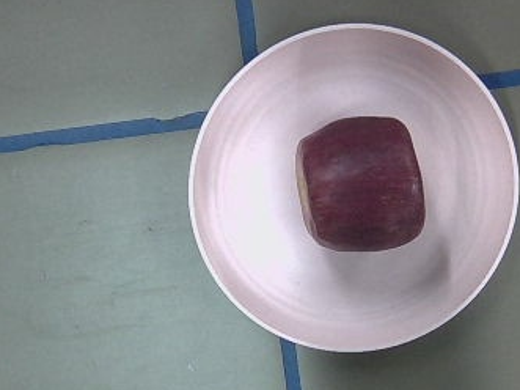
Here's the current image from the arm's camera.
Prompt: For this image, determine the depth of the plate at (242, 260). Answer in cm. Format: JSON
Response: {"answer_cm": 45.4}

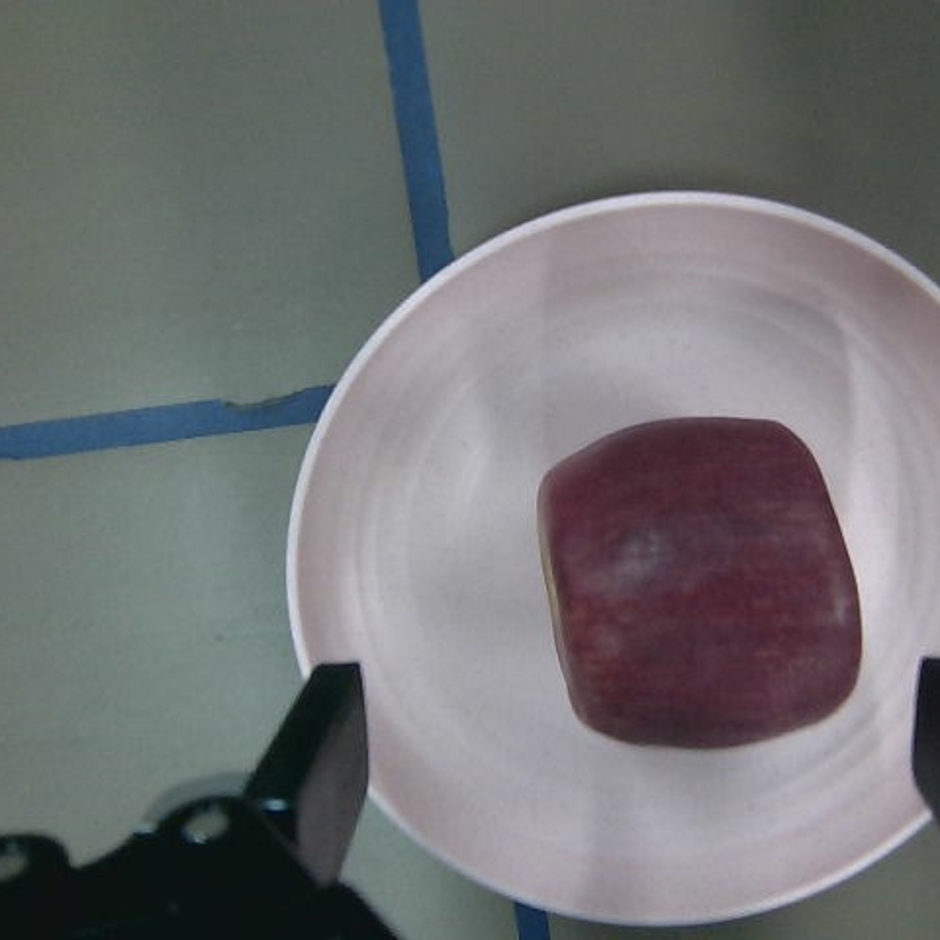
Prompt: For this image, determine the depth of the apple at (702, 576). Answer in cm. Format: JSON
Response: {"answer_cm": 17.2}

